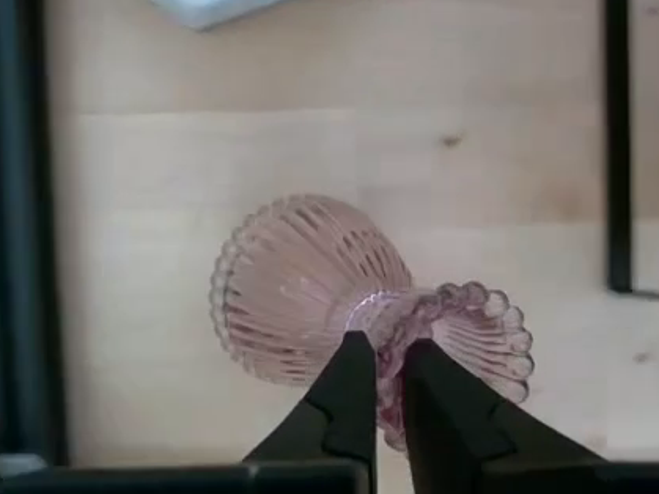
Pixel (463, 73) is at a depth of 189 millimetres.
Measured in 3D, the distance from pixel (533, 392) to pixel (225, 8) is 185 millimetres.
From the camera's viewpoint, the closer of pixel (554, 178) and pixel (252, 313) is pixel (252, 313).
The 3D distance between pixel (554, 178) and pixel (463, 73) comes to 53 millimetres.
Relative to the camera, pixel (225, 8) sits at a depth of 184 millimetres.
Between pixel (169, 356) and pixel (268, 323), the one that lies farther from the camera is pixel (169, 356).
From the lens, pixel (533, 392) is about 198 millimetres away.
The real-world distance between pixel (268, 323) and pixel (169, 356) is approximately 79 millimetres.
